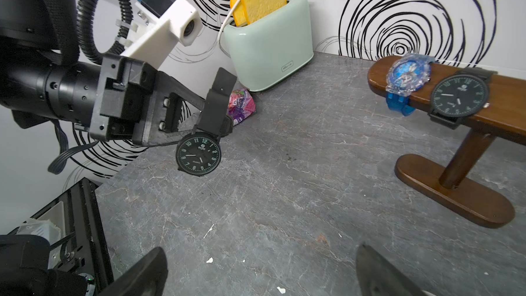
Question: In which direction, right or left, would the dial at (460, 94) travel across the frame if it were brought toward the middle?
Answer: left

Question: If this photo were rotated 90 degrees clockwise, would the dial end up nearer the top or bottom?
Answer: bottom

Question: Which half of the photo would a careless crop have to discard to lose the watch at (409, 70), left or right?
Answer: right

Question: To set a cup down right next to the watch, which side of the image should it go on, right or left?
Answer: right

